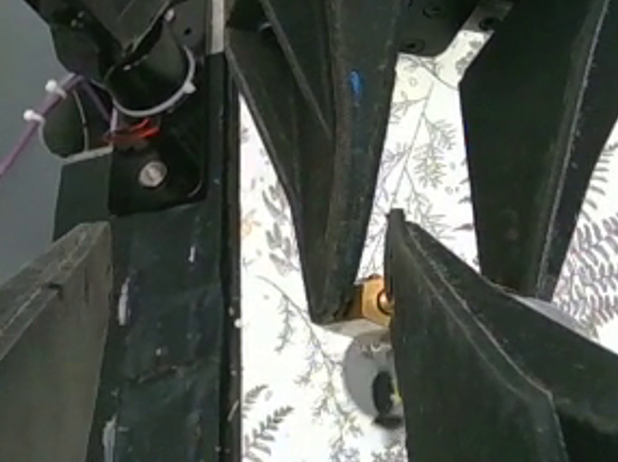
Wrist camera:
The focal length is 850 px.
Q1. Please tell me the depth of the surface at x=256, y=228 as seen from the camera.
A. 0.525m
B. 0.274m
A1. A. 0.525m

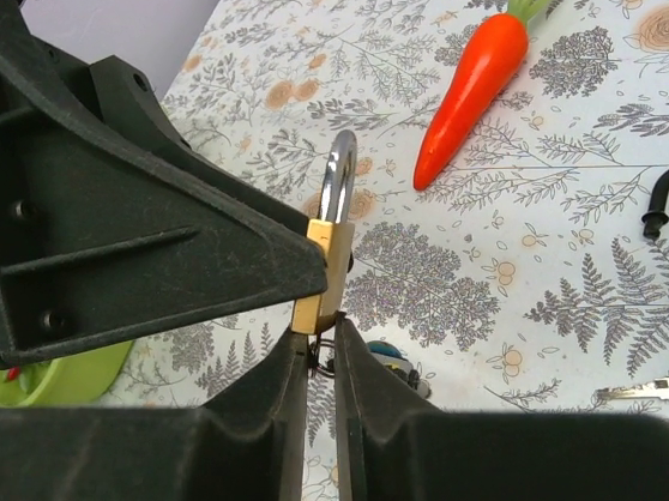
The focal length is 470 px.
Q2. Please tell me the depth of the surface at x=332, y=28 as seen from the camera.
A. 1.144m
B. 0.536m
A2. B. 0.536m

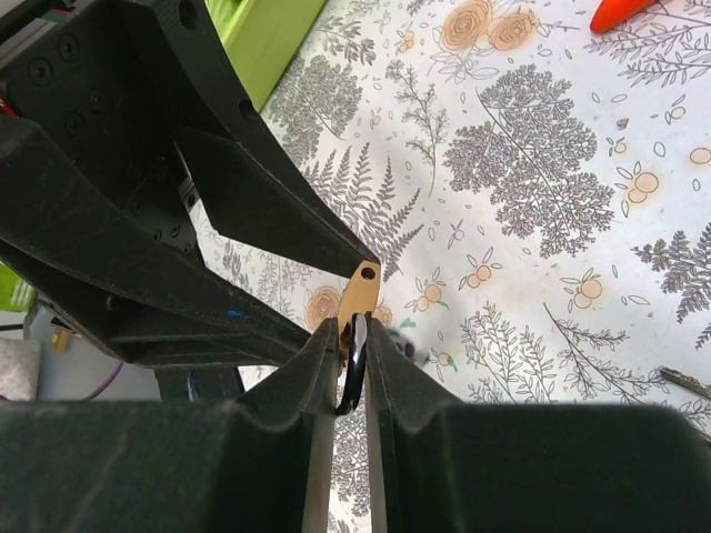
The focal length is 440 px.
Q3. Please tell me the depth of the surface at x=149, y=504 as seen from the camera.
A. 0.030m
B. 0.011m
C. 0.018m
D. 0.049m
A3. A. 0.030m

